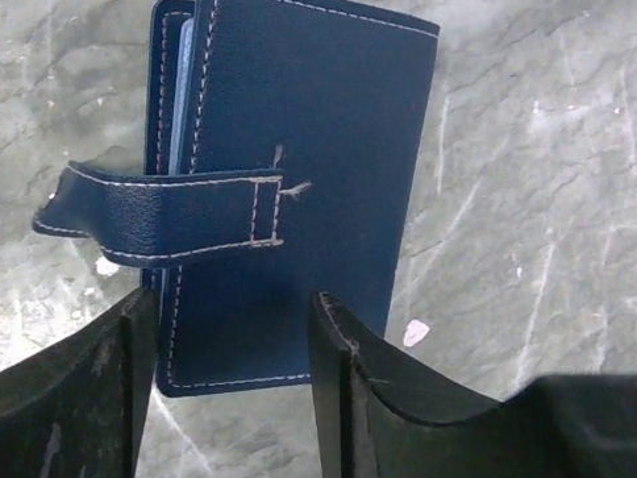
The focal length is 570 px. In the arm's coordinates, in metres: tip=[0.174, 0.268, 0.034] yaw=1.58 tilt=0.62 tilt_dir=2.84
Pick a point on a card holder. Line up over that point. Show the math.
Card holder: at (250, 229)
Going straight down, the gripper lands at: (233, 308)
Gap right in the picture: about 0.004 m
Gap up in the picture: about 0.022 m
Picture right, in the arm's axes = (cos(yaw), sin(yaw)) = (cos(1.58), sin(1.58)) = (-0.009, 1.000)
Picture up, in the arm's axes = (-sin(yaw), cos(yaw)) = (-1.000, -0.009)
Move = gap right * picture right + gap up * picture up = 0.004 * (-0.009, 1.000) + 0.022 * (-1.000, -0.009) = (-0.022, 0.004) m
Target = tip + move = (0.174, 0.268) + (-0.022, 0.004) = (0.152, 0.272) m
Length of the move = sqrt((-0.022)^2 + 0.004^2) = 0.022 m
Lined up before the move (within 0.02 m)? 0.022 >= 0.02, so no
